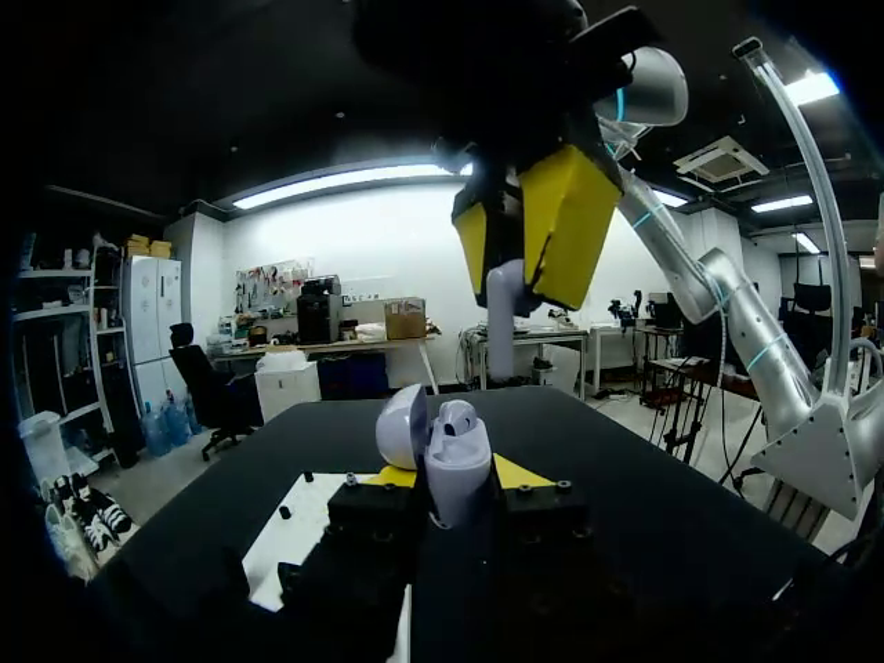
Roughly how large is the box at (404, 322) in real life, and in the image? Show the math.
Real span ≈ 32.9 cm
Opposite edges: (404, 299), (404, 337)
Span in the image = 337 - 299 = 38 px
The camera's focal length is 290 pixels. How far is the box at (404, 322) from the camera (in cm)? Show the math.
Depth = focal length * real span / span in the image = 290 * 32.9 / 38 = 251.1 cm
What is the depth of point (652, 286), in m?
3.236
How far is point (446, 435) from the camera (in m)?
0.109
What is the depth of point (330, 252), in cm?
293.9
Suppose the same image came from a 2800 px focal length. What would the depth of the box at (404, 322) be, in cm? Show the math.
Depth = focal length * real span / span in the image = 2800 * 32.9 / 38 = 2424.2 cm
